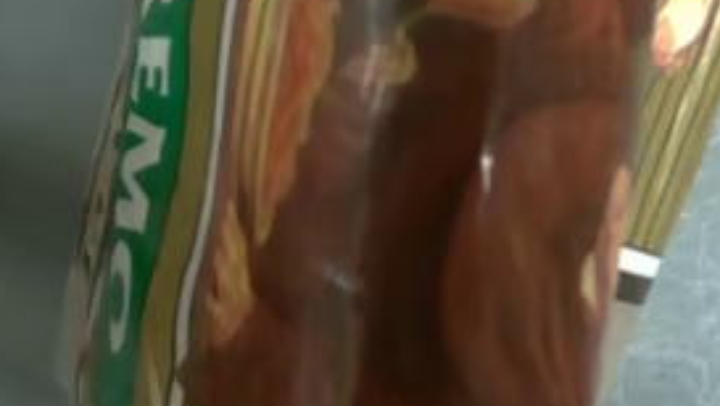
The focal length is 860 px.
Tell me the distance from the camera to point (x=228, y=380).
Answer:
approximately 0.060 m
Work out how far point (x=225, y=293) is from the camera's viewpoint.
Answer:
approximately 0.061 m
How long would a straight line from point (x=320, y=138) to point (x=502, y=402) be?
Answer:
approximately 0.021 m
what depth is point (x=502, y=402) at
Answer:
approximately 0.057 m
depth of point (x=149, y=362)
Answer:
approximately 0.067 m
How much distance separates the camera from point (x=402, y=185)?
Answer:
approximately 0.056 m
